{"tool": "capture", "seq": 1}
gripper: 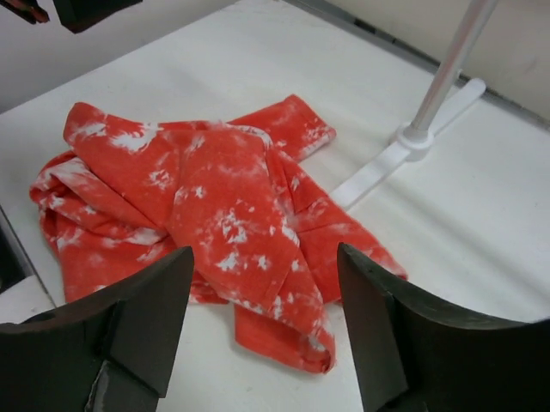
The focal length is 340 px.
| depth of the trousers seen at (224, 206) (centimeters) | 37.2 |
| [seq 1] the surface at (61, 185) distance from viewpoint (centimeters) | 41.1 |
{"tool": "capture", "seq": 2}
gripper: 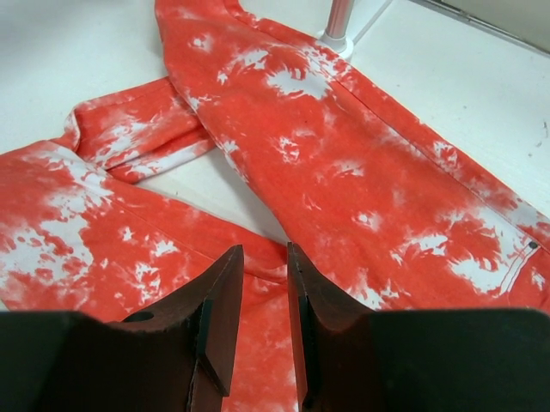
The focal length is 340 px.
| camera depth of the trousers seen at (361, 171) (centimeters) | 37.8 |
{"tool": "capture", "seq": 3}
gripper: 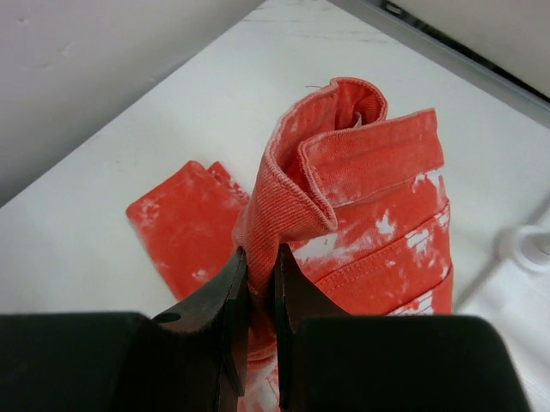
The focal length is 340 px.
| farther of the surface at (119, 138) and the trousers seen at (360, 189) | surface at (119, 138) |
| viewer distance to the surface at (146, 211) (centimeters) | 46.4 |
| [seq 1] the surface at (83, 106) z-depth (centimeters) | 44.7 |
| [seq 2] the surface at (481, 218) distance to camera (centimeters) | 35.8 |
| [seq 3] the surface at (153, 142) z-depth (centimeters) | 52.2 |
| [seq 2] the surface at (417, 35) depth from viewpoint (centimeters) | 47.4 |
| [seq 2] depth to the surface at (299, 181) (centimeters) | 35.7 |
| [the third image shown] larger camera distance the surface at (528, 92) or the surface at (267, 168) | surface at (528, 92) |
